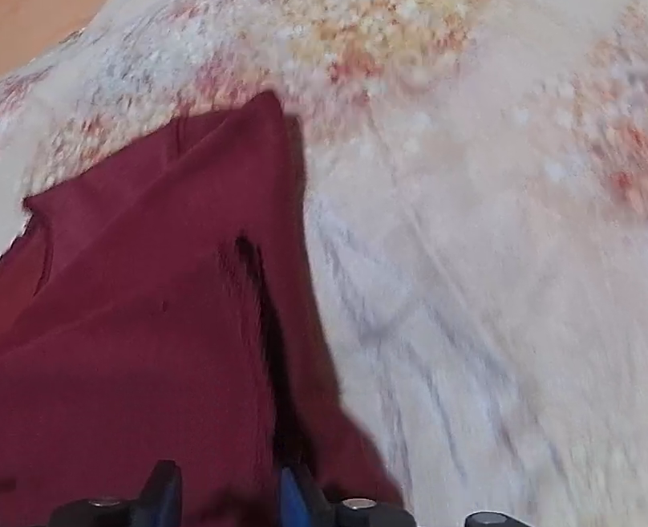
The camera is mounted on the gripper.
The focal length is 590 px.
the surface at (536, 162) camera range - 0.19 meters
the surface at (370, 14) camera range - 0.26 meters
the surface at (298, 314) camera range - 0.19 meters
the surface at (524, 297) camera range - 0.18 meters
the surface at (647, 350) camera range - 0.15 meters
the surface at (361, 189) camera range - 0.21 meters
